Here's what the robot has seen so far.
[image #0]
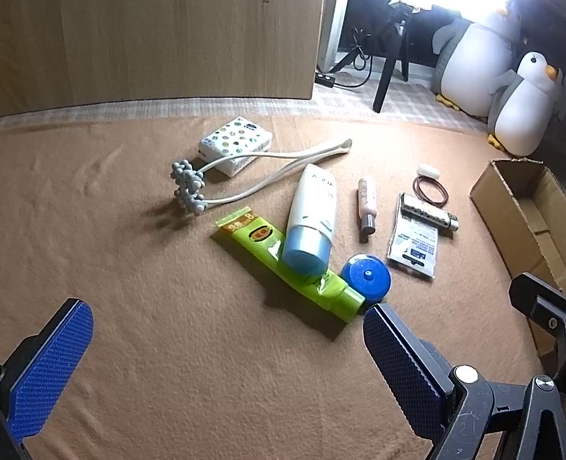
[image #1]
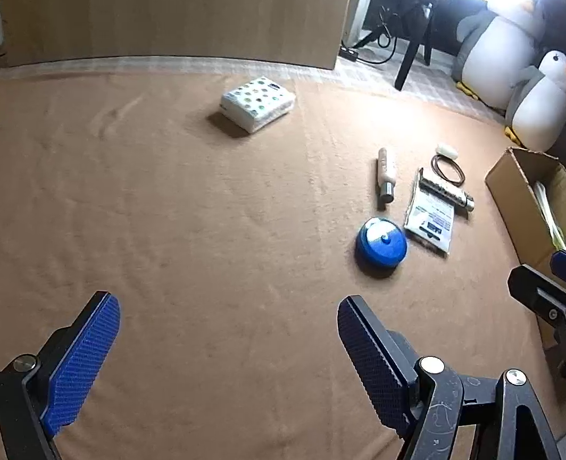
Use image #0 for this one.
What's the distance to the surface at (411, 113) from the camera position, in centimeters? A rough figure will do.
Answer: 53 centimetres
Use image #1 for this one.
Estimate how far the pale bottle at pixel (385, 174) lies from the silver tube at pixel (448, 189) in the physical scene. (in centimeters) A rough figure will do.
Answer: 9 centimetres
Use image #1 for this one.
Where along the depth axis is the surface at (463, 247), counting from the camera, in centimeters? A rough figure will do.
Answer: 33 centimetres
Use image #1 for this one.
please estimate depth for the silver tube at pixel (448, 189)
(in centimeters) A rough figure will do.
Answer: 35 centimetres
